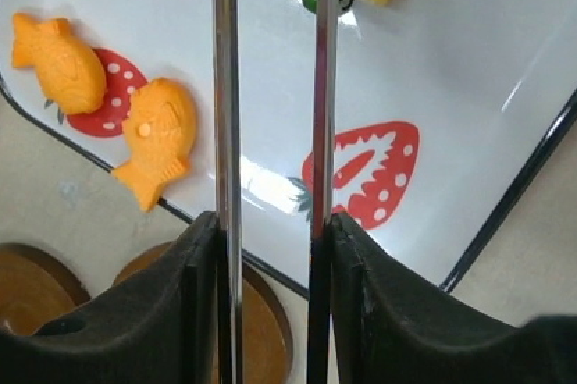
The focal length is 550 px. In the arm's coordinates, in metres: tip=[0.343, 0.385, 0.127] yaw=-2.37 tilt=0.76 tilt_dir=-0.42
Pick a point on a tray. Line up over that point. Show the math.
Tray: at (466, 77)
Going straight down, the gripper lands at: (354, 154)
Gap right in the picture: about 0.046 m
Gap up in the picture: about 0.035 m
Picture right, in the arm's axes = (cos(yaw), sin(yaw)) = (cos(-2.37), sin(-2.37)) = (-0.717, -0.697)
Picture up, in the arm's axes = (-sin(yaw), cos(yaw)) = (0.697, -0.717)
Move = gap right * picture right + gap up * picture up = 0.046 * (-0.717, -0.697) + 0.035 * (0.697, -0.717) = (-0.009, -0.057) m
Goal = tip + move = (0.343, 0.385) + (-0.009, -0.057) = (0.334, 0.328) m
Length of the move = sqrt((-0.009)^2 + (-0.057)^2) = 0.058 m
Already lined up (within 0.02 m)? 0.058 >= 0.02, so no
